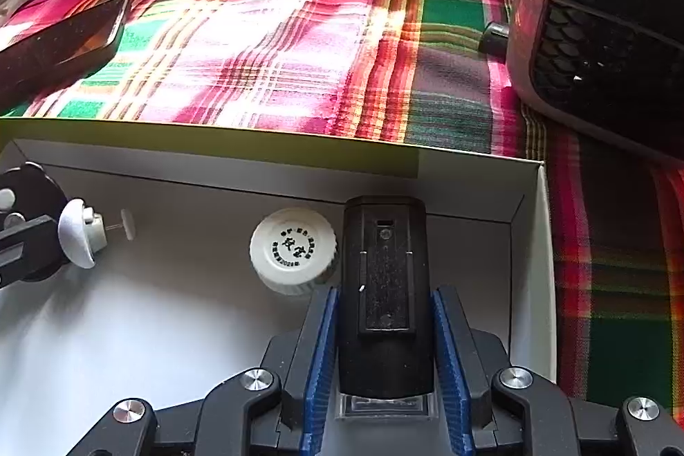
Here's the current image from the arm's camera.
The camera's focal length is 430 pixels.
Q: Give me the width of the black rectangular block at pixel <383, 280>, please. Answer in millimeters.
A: 24 millimeters
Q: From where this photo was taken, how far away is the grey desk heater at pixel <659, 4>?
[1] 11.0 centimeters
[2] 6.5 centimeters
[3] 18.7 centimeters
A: [1]
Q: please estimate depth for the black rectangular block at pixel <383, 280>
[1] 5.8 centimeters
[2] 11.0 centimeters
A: [2]
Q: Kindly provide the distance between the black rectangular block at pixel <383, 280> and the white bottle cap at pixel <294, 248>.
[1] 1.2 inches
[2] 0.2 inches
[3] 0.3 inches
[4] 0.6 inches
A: [1]
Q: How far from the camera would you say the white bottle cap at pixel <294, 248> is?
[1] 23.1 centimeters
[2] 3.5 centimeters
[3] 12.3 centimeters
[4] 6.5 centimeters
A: [3]
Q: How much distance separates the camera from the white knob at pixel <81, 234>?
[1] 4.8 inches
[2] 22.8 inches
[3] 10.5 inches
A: [1]
